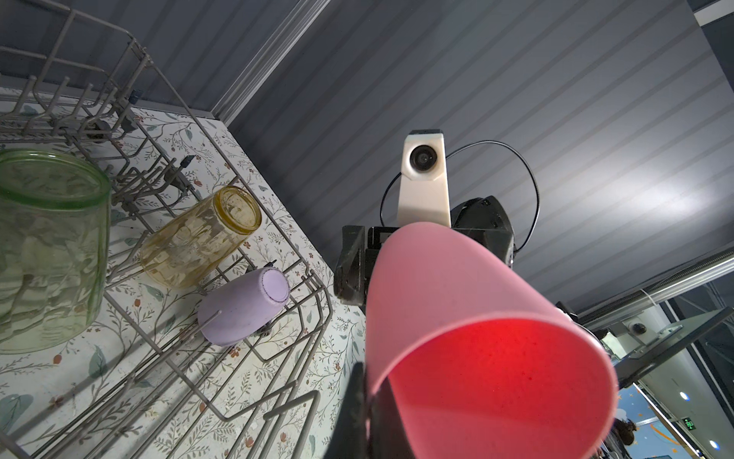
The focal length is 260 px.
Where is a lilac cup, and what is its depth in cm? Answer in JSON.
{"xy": [250, 298], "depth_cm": 31.4}
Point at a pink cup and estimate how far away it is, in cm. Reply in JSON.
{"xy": [503, 380], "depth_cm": 10.8}
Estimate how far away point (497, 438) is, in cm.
9.9
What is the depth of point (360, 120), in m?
0.674
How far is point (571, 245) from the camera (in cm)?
64.6
